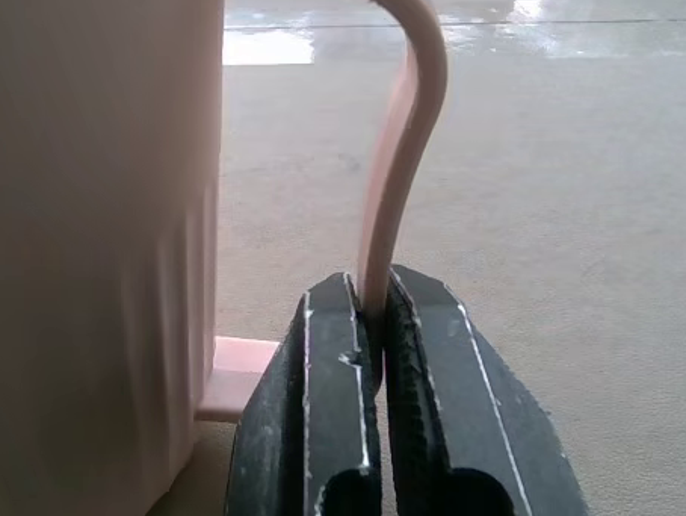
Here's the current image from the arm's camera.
**More than 3 cm between the camera and the spot at pixel (148,374)?**
Yes

**More than 28 cm between the camera and the spot at pixel (676,105)?**
No

**More than 5 cm between the camera and the thin loop handle at (404,121)?**
Yes

**More than 10 cm between the camera and the spot at pixel (244,433)?**
No

**More than 8 cm between the camera and the spot at pixel (312,155)?**
Yes

**More than 31 cm between the camera and the spot at pixel (500,149)?**
No

